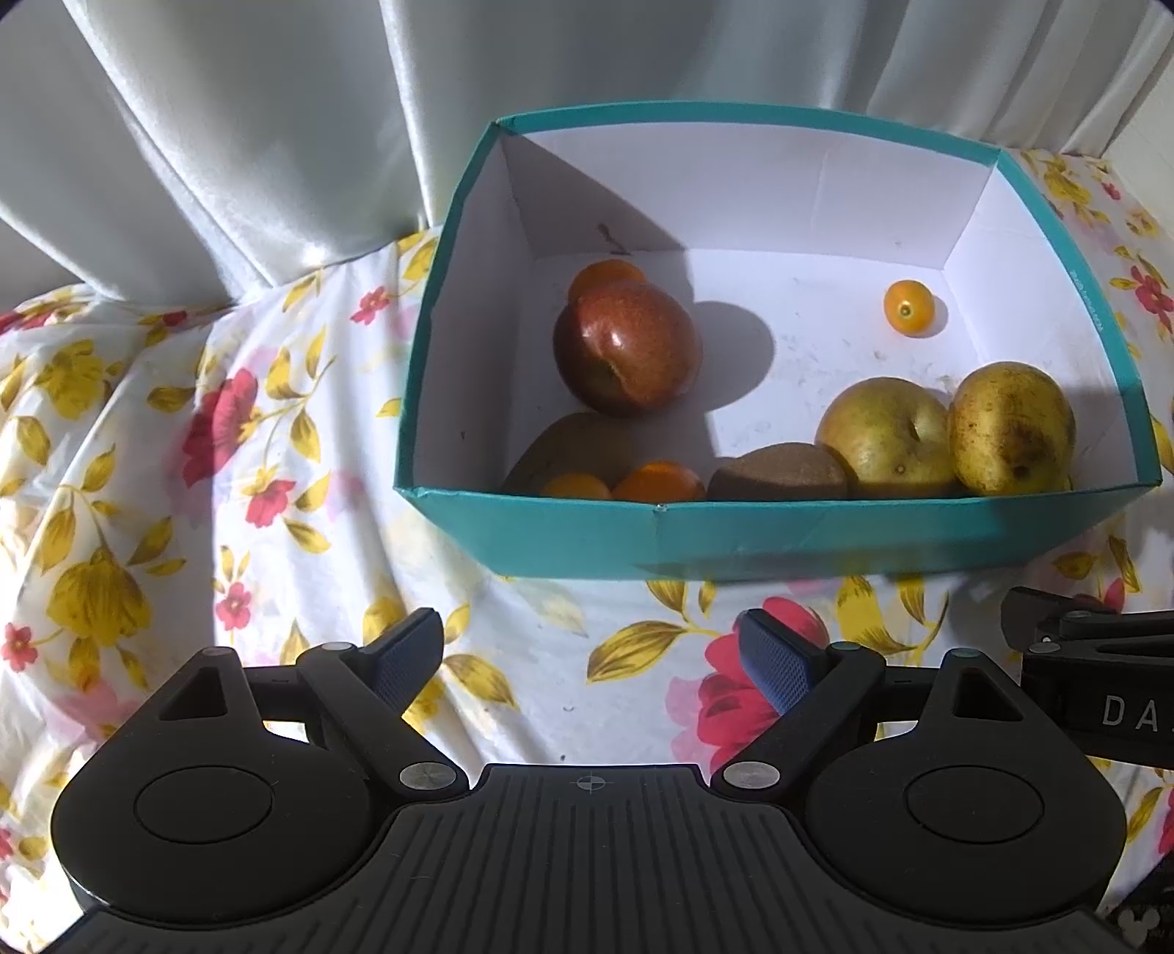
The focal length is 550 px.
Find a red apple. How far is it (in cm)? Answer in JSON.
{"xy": [625, 343], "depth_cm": 22.6}
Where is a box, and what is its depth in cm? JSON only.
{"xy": [780, 220], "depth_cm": 28.4}
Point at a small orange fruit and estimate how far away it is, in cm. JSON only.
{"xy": [907, 299], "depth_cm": 25.7}
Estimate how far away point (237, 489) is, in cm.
29.5
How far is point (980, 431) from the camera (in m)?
0.153
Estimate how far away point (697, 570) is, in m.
0.218
